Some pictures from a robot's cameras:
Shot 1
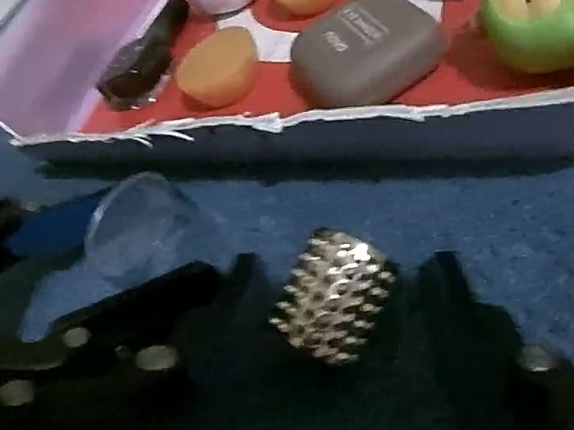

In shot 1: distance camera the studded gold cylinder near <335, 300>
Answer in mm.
Around 110 millimetres.
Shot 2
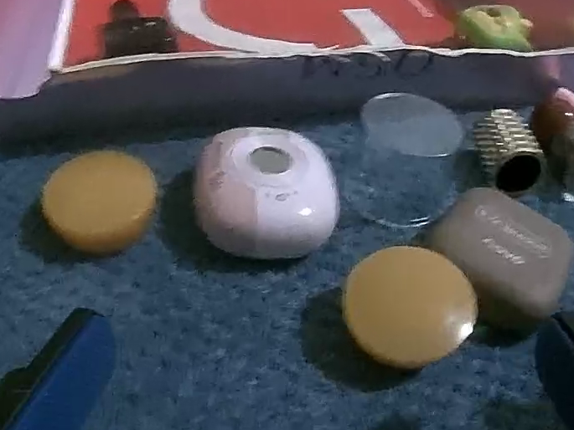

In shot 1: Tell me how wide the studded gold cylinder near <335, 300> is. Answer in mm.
Maybe 24 millimetres.
